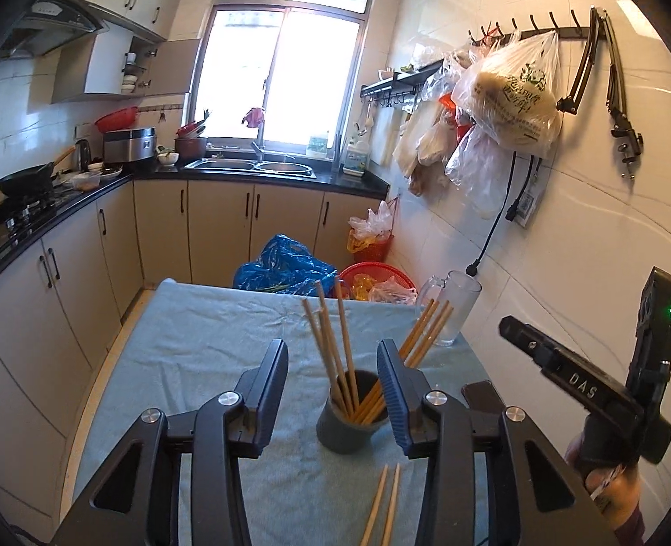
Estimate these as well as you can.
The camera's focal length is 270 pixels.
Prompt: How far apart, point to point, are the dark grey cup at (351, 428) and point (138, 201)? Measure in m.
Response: 1.555 metres

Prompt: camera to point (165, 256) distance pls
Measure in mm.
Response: 1388 millimetres

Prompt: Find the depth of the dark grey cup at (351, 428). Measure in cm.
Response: 26.4 centimetres

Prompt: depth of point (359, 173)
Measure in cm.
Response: 173.5 centimetres

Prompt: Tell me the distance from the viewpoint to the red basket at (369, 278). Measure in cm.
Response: 103.9 centimetres

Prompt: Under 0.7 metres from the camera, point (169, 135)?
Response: no

